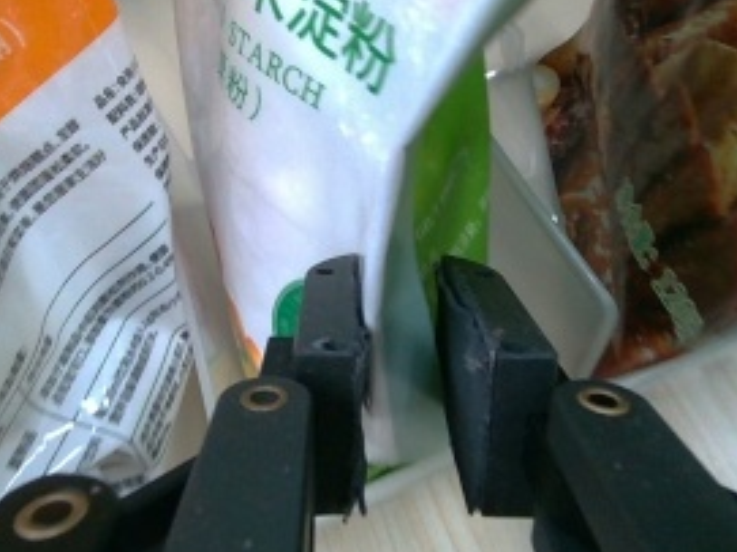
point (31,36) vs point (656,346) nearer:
point (31,36)
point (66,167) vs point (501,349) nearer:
point (501,349)
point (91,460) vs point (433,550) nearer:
point (91,460)
